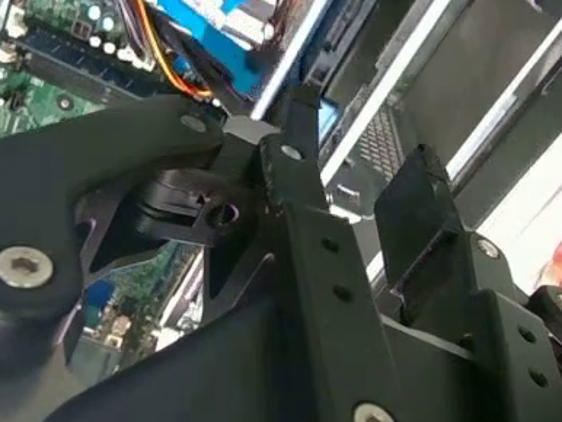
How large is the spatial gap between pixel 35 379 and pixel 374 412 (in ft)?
0.132

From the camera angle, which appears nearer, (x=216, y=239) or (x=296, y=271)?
(x=296, y=271)

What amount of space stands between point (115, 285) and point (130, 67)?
201mm

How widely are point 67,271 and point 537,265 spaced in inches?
18.90

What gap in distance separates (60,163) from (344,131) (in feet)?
0.550

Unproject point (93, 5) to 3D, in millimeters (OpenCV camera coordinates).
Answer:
(-114, -126, 353)

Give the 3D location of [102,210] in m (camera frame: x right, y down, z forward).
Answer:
(-0.029, 0.000, 0.098)

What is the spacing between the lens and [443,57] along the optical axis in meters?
0.348

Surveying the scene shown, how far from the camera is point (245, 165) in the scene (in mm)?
123

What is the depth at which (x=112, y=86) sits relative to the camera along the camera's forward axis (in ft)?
1.202

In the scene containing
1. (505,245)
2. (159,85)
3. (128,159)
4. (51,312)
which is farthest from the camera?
(505,245)

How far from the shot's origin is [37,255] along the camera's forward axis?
73mm

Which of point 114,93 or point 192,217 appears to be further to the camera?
point 114,93

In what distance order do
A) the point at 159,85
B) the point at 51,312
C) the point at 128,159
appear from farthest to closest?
1. the point at 159,85
2. the point at 128,159
3. the point at 51,312

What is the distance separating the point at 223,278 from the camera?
0.119m

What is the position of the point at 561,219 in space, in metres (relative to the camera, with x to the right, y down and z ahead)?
(0.227, 0.007, 0.453)

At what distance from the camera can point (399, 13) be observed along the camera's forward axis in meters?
0.213

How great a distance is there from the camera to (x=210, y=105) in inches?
14.88

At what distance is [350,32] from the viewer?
218 mm

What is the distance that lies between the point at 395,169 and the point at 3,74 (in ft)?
0.858

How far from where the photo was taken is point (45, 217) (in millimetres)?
78

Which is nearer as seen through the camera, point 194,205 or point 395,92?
point 194,205
